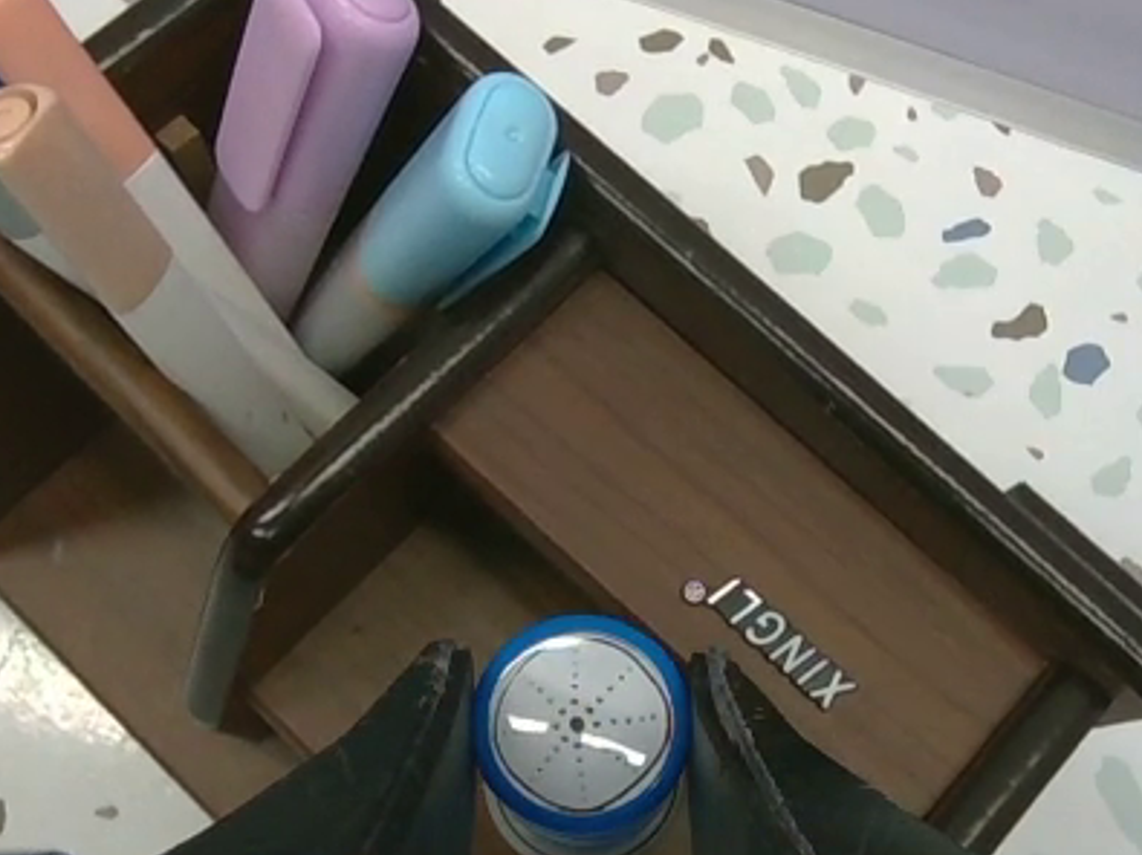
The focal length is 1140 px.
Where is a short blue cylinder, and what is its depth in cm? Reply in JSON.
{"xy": [579, 732], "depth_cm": 14.1}
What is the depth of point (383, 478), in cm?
17.5
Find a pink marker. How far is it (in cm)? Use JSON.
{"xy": [313, 90], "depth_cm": 16.7}
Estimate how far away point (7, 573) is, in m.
0.244
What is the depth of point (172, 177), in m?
0.180
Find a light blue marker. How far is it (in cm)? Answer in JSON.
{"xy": [452, 192], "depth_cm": 15.5}
